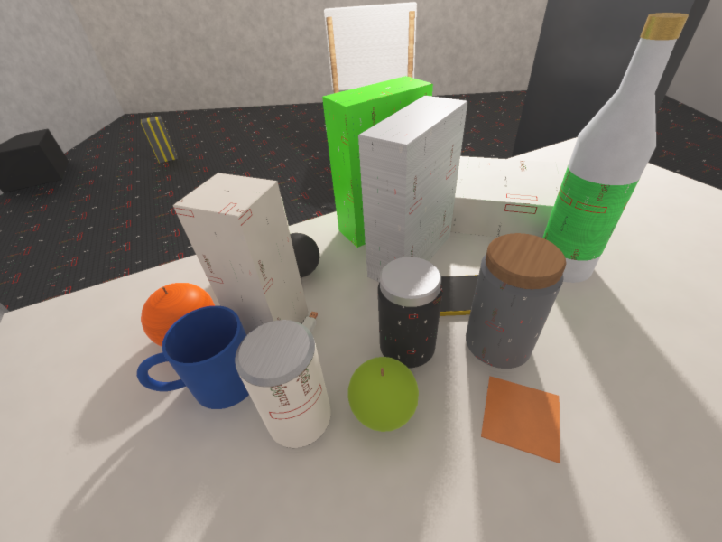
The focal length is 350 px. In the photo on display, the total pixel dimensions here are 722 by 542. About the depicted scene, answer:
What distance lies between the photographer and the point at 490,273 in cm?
33.9

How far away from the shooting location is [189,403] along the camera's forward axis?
393 millimetres

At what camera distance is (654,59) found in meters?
0.335

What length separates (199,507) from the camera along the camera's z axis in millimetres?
317

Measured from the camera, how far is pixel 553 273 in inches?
12.27

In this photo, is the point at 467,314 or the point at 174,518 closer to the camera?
the point at 174,518

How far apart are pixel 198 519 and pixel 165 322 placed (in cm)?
20.0

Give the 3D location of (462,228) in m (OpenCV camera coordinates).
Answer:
(0.169, -0.070, 0.590)

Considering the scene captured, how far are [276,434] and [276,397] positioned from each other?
7.2cm

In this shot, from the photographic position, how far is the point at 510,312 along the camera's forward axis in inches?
13.28

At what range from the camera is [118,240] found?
1.829 metres

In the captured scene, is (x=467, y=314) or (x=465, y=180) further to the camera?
(x=465, y=180)

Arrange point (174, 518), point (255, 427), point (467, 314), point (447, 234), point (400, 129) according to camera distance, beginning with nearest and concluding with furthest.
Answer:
point (174, 518) → point (255, 427) → point (400, 129) → point (467, 314) → point (447, 234)

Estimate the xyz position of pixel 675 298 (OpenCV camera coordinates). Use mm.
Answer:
(411, 36, 463)

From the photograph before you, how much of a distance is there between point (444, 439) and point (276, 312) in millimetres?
220

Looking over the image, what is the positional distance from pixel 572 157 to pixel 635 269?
0.212 metres

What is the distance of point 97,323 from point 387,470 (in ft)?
1.434

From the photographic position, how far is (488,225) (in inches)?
22.51

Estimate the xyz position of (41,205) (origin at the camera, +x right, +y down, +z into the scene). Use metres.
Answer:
(-1.954, -0.400, 2.166)

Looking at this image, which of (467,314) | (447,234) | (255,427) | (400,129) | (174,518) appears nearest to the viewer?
(174,518)

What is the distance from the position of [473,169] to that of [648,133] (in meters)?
0.276

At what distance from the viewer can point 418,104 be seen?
45.2 centimetres

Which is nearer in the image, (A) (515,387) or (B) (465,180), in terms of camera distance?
(A) (515,387)
